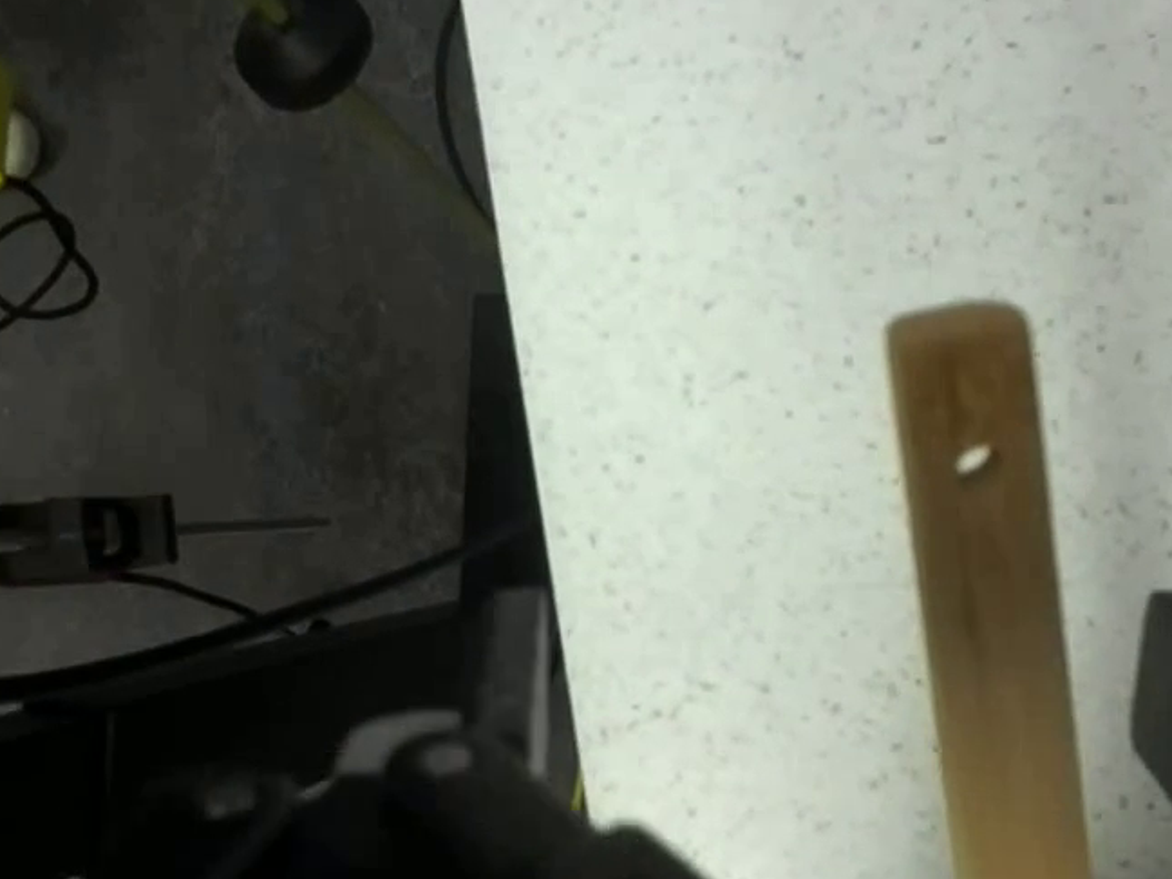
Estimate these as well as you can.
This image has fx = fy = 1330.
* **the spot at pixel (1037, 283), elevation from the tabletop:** 0 millimeters.
